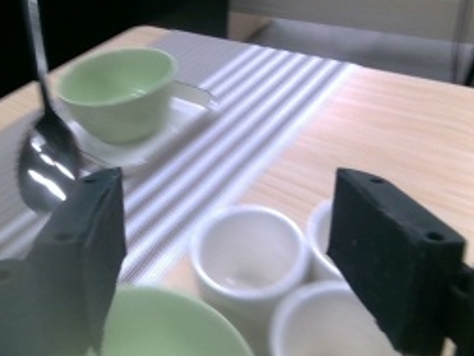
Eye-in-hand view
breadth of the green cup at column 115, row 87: 0.111 m
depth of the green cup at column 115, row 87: 0.462 m
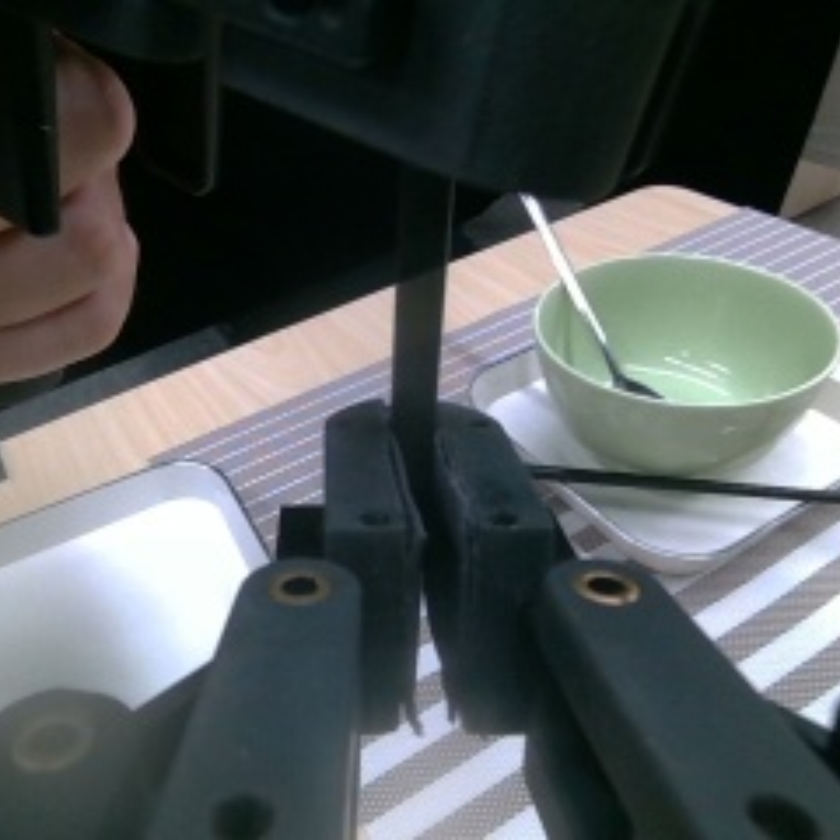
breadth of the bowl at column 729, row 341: 0.112 m
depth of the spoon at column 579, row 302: 0.355 m
